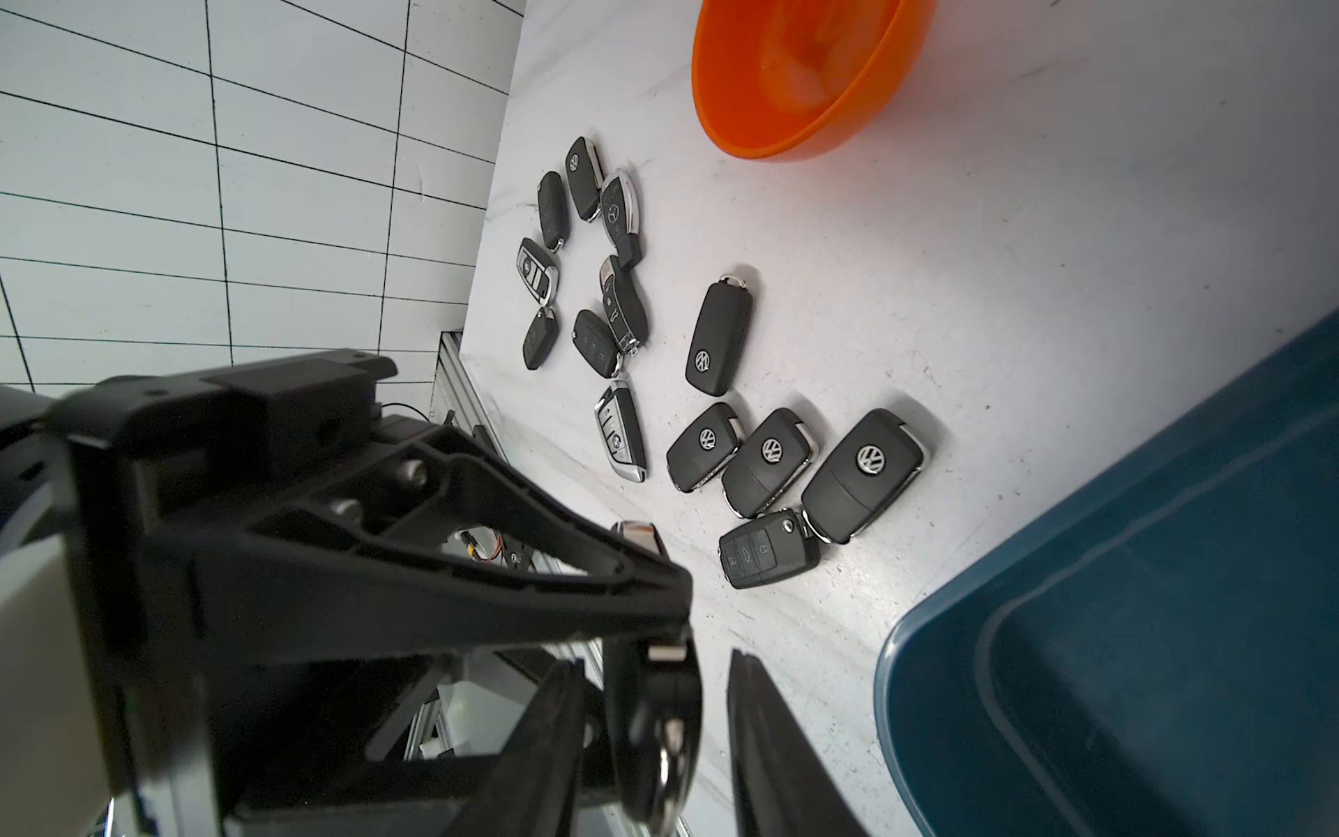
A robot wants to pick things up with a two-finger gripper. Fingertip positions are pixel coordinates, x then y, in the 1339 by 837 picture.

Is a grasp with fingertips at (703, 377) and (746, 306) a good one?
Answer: No

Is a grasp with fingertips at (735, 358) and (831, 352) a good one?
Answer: No

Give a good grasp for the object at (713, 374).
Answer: [[698, 396], [754, 267]]

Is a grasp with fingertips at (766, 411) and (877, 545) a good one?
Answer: Yes

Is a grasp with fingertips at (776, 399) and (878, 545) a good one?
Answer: Yes

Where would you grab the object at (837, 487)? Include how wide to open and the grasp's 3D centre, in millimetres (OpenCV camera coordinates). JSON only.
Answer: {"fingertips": [[762, 416], [842, 571]], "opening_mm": 90, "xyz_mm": [83, 36, 261]}

